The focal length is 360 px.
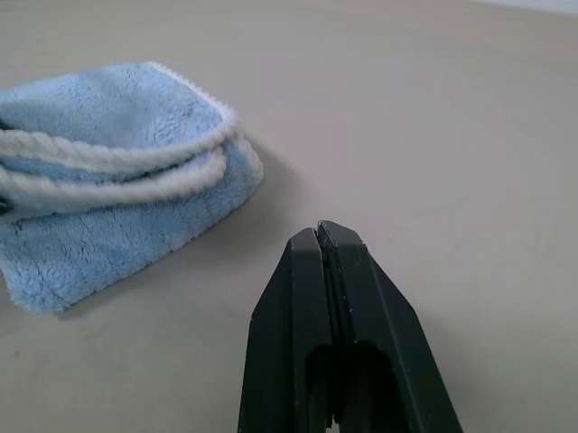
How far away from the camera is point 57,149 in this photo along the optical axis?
0.404 ft

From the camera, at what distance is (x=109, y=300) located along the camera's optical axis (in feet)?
0.490

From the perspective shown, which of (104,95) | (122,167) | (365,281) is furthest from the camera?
(104,95)

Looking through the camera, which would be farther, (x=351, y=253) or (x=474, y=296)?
(x=474, y=296)

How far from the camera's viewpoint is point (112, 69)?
0.194m

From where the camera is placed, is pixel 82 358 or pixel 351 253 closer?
pixel 351 253

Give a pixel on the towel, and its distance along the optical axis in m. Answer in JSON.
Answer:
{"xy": [116, 181], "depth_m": 0.133}

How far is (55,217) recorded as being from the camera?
13.7 cm

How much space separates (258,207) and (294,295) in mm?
123

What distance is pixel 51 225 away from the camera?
13.7 cm

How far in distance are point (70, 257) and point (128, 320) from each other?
0.034 meters

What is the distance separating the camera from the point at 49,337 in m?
0.139

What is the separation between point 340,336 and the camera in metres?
0.061

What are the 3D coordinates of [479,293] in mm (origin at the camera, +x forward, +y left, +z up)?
(145, -79, -32)

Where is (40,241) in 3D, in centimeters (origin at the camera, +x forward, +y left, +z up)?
(13.6, 9.4, -1.0)

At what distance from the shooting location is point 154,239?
15.4 centimetres

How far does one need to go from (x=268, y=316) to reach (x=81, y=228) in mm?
110

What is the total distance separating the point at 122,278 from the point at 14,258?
39 millimetres
